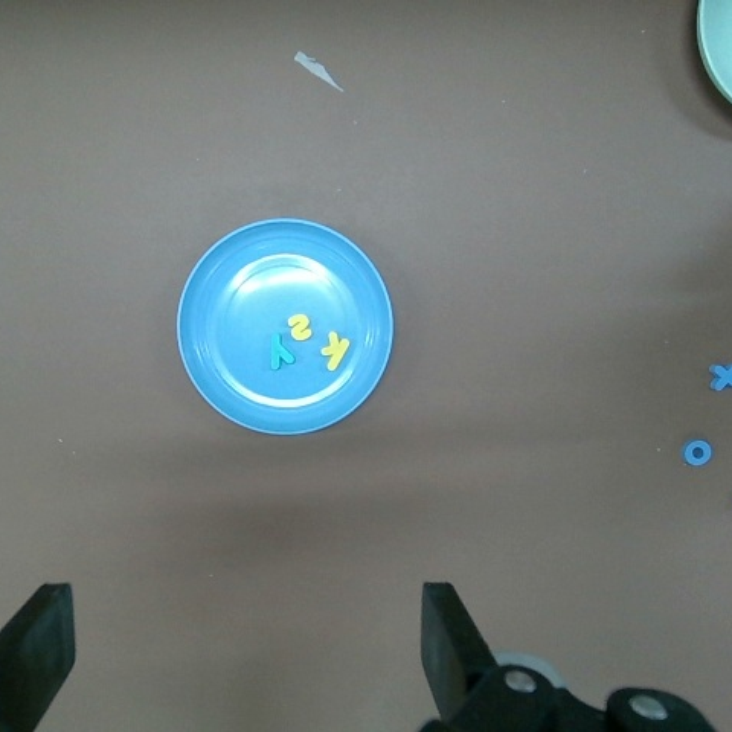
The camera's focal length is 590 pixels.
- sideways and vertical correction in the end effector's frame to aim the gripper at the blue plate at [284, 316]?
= Right: 0.7 centimetres, up: 8.0 centimetres
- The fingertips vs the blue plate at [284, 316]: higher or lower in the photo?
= Lower
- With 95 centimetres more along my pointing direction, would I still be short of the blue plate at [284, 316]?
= No
